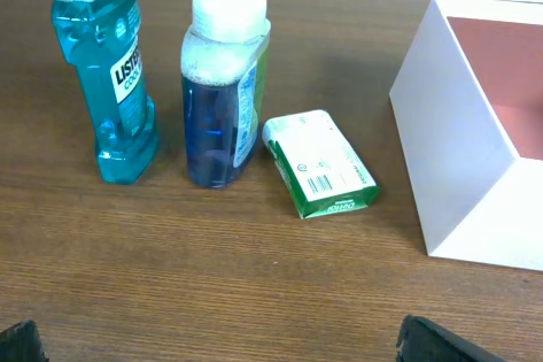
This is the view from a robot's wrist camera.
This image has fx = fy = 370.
Using the gripper's own axes, the move from the fingertips to the teal mouthwash bottle is 0.066 metres to the left, 0.041 metres up and 0.156 metres forward.
The distance from the fingertips to the small green-and-white carton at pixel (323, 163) is 0.197 metres.
My fingers reach the white cap once I move 0.001 metres to the right, 0.077 metres up and 0.156 metres forward.
